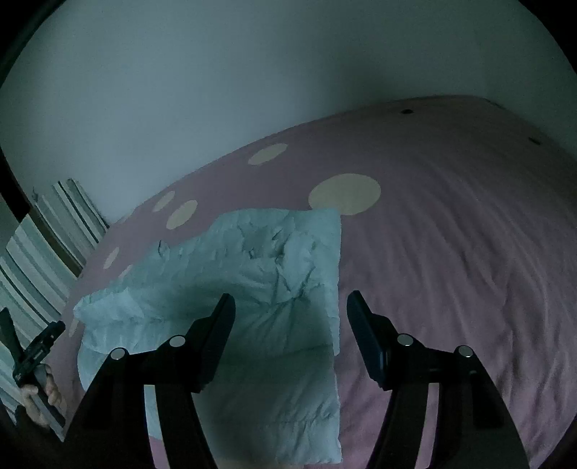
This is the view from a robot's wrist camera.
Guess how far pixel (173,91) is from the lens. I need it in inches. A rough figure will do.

Maybe 21 inches.

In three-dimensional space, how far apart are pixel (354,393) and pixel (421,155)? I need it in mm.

374 millimetres

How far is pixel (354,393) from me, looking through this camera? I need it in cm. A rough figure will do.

About 15 centimetres from the camera.

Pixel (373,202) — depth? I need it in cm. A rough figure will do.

Depth: 29 centimetres.

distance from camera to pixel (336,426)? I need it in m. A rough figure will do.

0.13 metres or so.

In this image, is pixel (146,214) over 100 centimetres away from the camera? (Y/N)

N

